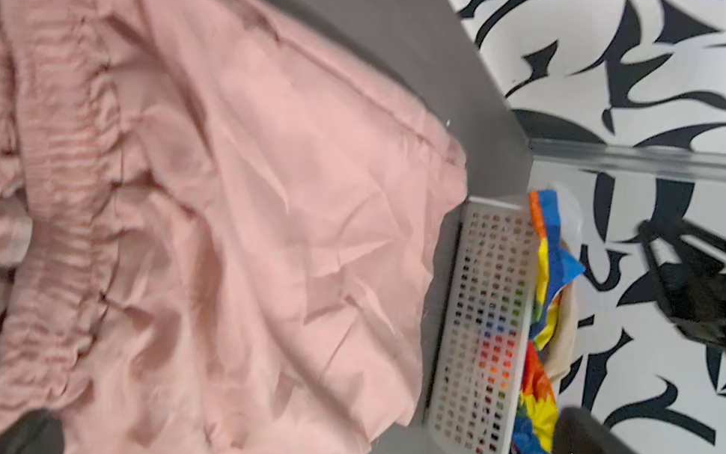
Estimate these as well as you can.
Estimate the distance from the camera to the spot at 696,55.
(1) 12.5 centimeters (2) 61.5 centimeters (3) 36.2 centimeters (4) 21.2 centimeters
(2)
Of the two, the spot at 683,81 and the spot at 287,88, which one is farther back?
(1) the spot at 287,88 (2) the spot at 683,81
(2)
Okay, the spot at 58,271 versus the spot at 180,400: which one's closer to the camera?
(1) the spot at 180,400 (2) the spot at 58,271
(2)
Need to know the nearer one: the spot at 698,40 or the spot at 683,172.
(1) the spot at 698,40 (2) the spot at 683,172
(1)
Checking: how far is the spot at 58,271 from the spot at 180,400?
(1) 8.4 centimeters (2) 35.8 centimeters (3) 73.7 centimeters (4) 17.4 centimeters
(1)
